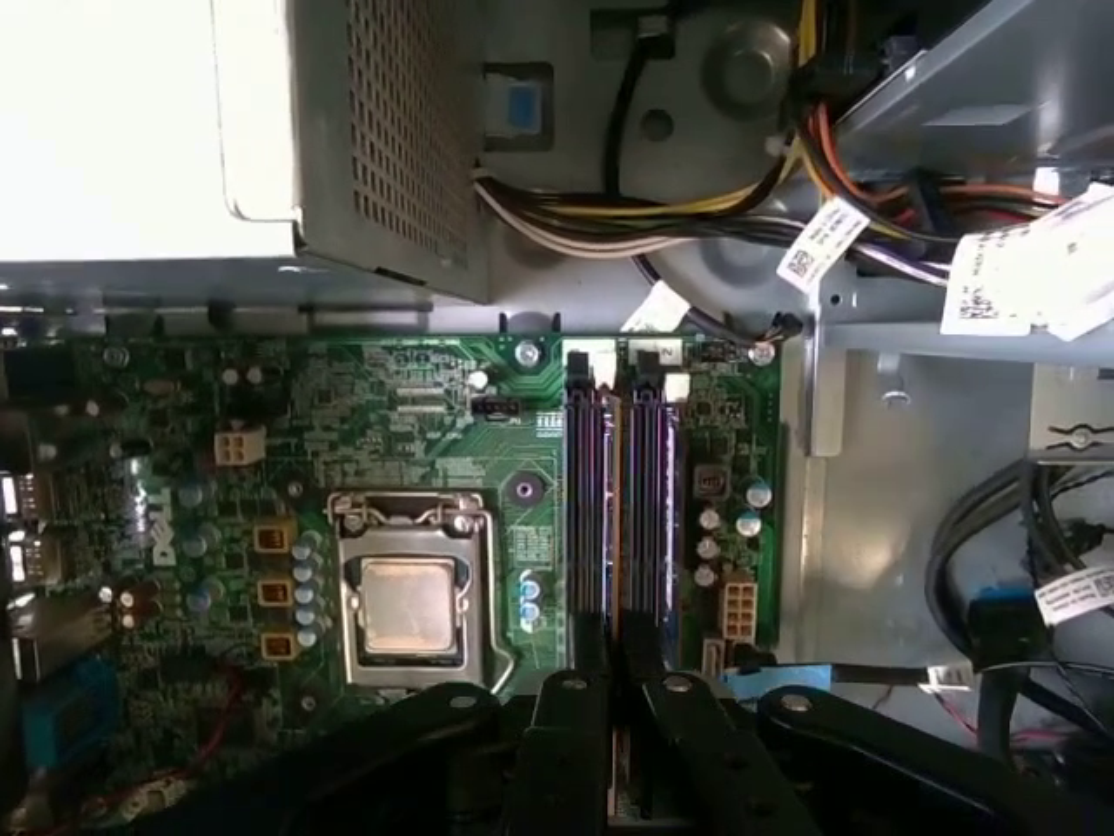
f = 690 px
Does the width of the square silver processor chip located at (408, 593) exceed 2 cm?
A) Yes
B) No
A) Yes
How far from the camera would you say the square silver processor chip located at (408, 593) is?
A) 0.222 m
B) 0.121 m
A) 0.222 m
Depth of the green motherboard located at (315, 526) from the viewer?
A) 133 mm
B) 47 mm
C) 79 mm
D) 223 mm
D) 223 mm
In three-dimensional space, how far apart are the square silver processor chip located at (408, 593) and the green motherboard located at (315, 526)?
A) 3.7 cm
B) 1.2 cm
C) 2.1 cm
A) 3.7 cm
